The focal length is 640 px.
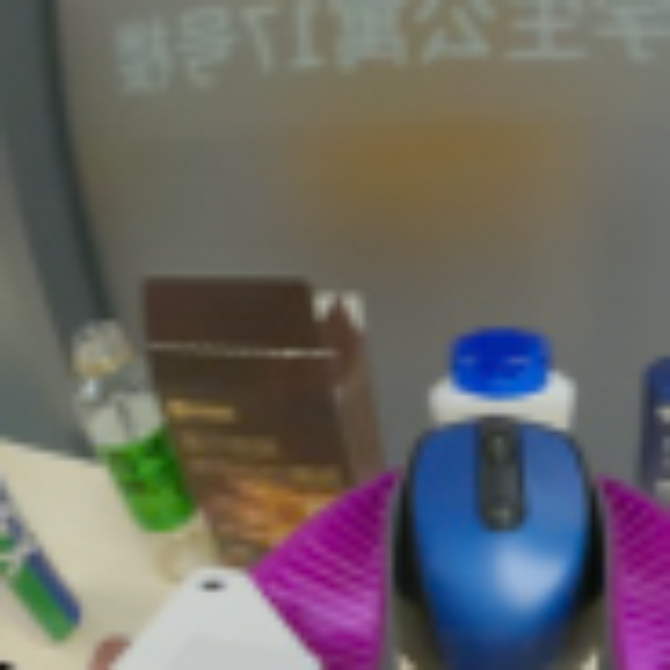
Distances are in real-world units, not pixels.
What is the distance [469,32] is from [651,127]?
0.16 meters

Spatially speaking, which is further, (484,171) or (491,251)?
(491,251)

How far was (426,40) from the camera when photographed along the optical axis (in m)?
0.43

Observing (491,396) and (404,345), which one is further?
(404,345)

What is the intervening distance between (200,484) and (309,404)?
0.11 meters

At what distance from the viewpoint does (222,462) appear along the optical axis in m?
0.39

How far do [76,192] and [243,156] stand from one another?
0.20 metres

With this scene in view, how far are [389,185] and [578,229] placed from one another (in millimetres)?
157

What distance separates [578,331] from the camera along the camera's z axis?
52.3cm

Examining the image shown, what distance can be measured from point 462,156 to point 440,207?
0.05 metres

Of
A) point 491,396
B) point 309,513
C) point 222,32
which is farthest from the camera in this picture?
point 222,32

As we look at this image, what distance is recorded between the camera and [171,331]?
35.3cm

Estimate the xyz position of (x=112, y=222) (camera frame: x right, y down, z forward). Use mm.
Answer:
(-224, -101, 597)

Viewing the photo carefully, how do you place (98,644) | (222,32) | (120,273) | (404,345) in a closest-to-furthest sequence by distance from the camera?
1. (98,644)
2. (222,32)
3. (404,345)
4. (120,273)

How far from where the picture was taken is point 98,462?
0.67m

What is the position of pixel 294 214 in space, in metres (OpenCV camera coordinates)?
(-0.036, -0.100, 0.538)

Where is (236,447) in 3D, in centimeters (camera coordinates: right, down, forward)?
(-6.1, 6.8, 37.9)

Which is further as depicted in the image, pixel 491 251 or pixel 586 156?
pixel 491 251

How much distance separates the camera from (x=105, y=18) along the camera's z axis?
0.49m

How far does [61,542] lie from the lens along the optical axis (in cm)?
52.9

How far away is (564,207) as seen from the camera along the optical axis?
471mm

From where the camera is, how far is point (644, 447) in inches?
14.31

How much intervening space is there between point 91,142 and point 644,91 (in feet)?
1.61
